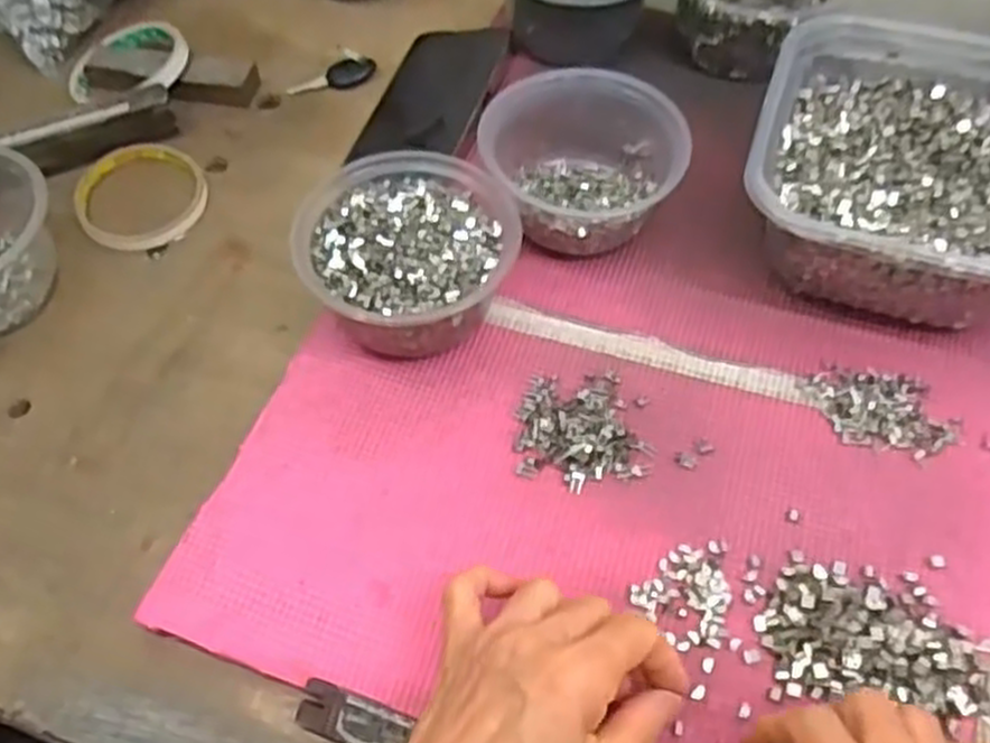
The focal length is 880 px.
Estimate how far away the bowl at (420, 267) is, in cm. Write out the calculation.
Edges: (290, 248), (520, 248)
Real size ≈ 12.6 cm
Apparent size = 520 − 290 = 230 px
Distance = focal length × real size / apparent size = 880 × 12.6 / 230 = 48.2 cm
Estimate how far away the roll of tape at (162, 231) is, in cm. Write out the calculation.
Edges: (72, 199), (208, 199)
Real size ≈ 8.8 cm
Apparent size = 208 − 72 = 136 px
Distance = focal length × real size / apparent size = 880 × 8.8 / 136 = 56.9 cm
